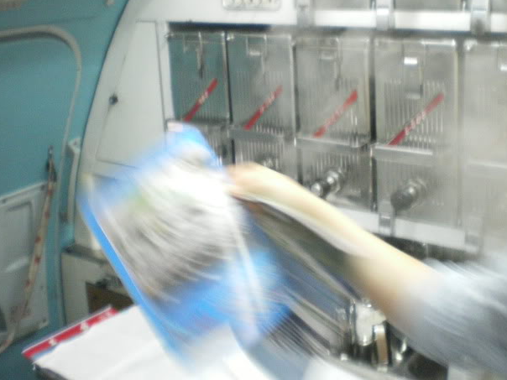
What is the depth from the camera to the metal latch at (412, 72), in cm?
139.8
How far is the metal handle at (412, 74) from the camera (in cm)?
139.8
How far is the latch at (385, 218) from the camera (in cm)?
151.6
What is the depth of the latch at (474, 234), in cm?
141.5
